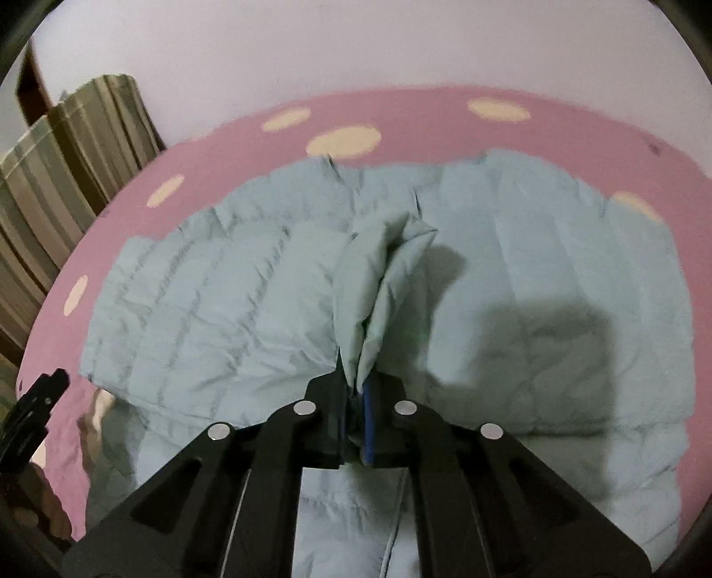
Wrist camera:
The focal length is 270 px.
From this vantage point, how far off is the point at (132, 349)?
7.1 inches

Give me the range from the camera to the point at (291, 226).
8.7 inches

10 inches — is the point at (482, 232) closer than that to the camera?
yes

What's the camera depth reading for the point at (574, 335)?
4.8 inches

